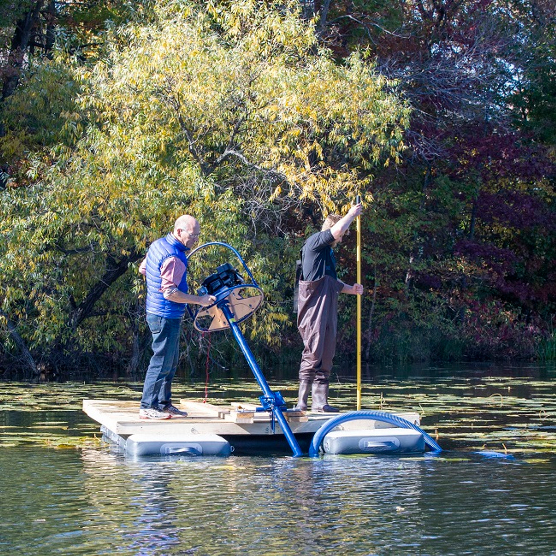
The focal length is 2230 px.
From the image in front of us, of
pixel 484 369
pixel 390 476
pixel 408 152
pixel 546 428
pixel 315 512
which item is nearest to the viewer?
pixel 315 512

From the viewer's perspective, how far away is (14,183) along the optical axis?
41094 millimetres

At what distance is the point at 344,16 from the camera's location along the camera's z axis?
4947 centimetres

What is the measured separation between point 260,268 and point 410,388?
155 inches

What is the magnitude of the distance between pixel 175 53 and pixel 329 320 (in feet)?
50.7

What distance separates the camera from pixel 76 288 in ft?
124

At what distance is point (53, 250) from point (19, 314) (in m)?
1.37

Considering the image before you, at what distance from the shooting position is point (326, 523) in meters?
12.4

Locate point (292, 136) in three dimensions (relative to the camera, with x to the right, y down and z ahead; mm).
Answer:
(232, -2320, 36562)

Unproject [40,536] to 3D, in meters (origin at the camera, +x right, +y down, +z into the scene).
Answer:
(-1.25, 1.36, 11.73)

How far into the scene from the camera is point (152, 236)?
3431cm

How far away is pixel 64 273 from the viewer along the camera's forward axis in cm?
3669

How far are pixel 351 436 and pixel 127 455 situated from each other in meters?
1.90

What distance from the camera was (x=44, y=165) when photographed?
1430 inches

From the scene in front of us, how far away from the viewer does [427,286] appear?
56.4m

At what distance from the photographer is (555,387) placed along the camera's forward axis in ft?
106

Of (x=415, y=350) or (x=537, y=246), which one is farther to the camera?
(x=537, y=246)

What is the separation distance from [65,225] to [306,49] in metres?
5.84

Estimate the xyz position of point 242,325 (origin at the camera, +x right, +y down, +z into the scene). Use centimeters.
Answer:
(-59, 79, 3694)

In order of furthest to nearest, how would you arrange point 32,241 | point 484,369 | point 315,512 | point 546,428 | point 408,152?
1. point 408,152
2. point 484,369
3. point 32,241
4. point 546,428
5. point 315,512

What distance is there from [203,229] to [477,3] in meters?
24.7

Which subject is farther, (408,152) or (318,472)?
(408,152)
